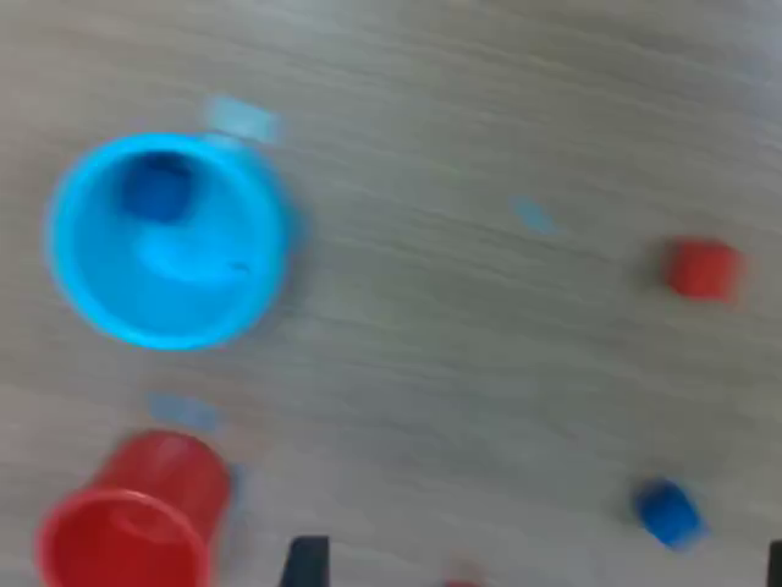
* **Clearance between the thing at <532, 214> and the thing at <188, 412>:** 21 centimeters
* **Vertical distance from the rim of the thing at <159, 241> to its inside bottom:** 7 centimeters
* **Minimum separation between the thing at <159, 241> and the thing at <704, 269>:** 19 centimeters
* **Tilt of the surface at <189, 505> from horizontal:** 79 degrees
